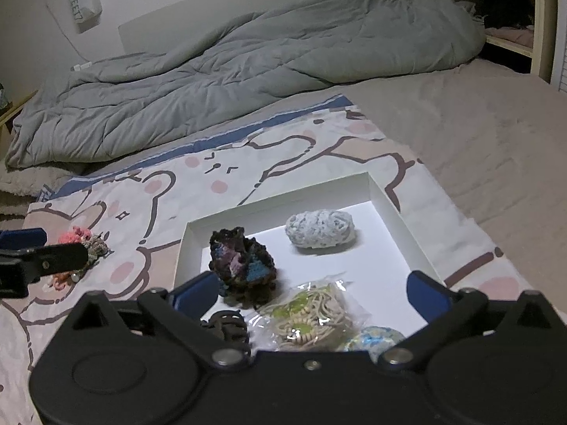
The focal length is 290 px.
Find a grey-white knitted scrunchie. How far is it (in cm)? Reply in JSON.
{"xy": [316, 229], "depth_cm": 34.0}
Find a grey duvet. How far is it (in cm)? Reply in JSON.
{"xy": [118, 107], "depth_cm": 73.5}
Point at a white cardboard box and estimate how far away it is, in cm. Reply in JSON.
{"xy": [377, 262], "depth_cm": 33.3}
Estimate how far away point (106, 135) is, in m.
0.69
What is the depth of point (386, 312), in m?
0.28
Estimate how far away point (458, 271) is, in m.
0.29
